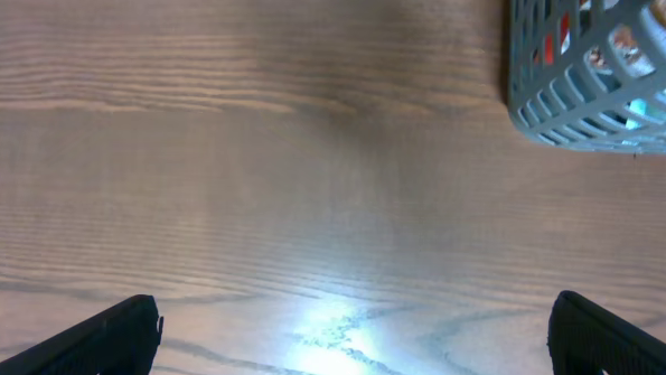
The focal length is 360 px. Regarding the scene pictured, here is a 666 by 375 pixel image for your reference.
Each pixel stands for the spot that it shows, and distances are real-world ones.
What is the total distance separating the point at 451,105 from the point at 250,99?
199mm

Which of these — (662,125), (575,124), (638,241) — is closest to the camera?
(662,125)

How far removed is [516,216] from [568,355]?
10.86 inches

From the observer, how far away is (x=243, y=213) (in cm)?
35.9

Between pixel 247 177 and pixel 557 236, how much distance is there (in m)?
0.298

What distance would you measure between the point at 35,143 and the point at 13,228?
92 mm

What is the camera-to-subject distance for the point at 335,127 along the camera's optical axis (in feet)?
1.175

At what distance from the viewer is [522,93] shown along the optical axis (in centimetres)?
28.8

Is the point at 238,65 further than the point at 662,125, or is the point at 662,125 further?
the point at 238,65

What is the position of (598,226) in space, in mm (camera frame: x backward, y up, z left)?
(-332, -36, -243)

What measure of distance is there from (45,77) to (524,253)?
52.2cm

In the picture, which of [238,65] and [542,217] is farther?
[238,65]

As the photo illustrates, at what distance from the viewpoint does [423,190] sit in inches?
13.66

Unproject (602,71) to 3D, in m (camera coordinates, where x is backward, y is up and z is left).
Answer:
(-0.171, 0.055, -0.128)

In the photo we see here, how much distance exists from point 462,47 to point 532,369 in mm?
308

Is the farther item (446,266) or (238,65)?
(238,65)

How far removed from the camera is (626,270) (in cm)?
32.7

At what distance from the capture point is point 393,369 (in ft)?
1.103

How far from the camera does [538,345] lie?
32.8 cm

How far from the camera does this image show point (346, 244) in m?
0.348

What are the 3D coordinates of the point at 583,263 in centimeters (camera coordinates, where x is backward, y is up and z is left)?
(-33.0, -6.9, -22.9)

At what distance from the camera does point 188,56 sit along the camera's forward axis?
1.233ft

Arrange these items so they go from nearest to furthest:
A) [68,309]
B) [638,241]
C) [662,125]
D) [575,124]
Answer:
[662,125] → [575,124] → [638,241] → [68,309]
